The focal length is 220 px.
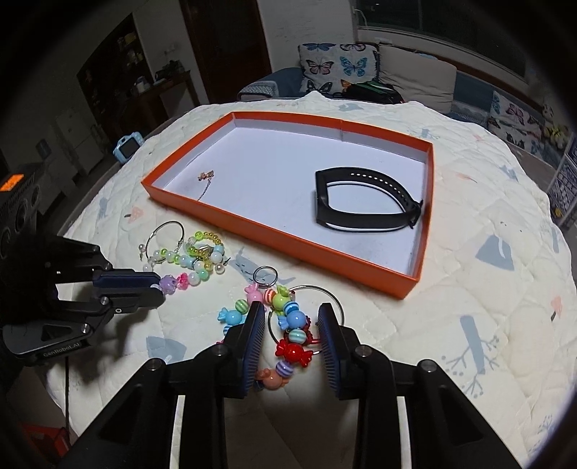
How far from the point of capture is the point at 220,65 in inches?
65.30

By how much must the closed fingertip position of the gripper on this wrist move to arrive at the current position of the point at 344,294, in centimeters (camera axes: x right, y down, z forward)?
(3.6, -0.6, 1.6)

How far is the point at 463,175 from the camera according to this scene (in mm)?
194

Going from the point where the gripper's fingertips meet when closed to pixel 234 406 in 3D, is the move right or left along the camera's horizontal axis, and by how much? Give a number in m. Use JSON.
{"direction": "left", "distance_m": 0.034}

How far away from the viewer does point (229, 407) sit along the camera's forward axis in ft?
0.349

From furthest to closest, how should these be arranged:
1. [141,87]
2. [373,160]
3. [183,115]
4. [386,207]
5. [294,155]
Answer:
[141,87] > [183,115] > [294,155] > [373,160] > [386,207]

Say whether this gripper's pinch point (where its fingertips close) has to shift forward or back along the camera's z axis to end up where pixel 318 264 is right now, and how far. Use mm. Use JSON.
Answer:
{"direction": "forward", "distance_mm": 24}

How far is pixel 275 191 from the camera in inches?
8.34

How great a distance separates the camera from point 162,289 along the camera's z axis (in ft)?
0.523

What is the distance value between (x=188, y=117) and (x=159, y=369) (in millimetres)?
599

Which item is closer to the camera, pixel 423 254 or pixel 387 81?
pixel 423 254

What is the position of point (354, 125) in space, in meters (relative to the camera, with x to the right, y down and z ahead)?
(0.079, -0.152, 0.234)

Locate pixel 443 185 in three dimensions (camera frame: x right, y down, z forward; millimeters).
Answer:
(166, -69, 190)

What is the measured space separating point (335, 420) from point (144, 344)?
0.147 metres

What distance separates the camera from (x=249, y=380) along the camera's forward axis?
0.233ft

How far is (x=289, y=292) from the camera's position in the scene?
13.7cm

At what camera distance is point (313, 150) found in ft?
0.813

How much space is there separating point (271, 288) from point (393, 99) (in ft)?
4.910

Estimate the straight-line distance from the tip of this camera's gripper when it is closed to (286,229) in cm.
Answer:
7.5

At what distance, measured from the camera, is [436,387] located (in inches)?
2.01

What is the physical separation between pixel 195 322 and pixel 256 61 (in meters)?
2.363

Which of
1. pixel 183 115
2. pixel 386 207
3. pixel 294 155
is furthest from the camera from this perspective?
pixel 183 115

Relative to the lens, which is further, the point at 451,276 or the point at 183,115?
the point at 183,115

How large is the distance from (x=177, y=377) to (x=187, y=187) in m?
0.231

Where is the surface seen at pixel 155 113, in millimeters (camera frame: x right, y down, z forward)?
(-1830, -1861, 2184)

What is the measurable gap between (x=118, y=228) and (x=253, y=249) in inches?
7.94

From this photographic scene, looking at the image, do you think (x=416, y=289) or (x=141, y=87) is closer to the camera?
(x=416, y=289)
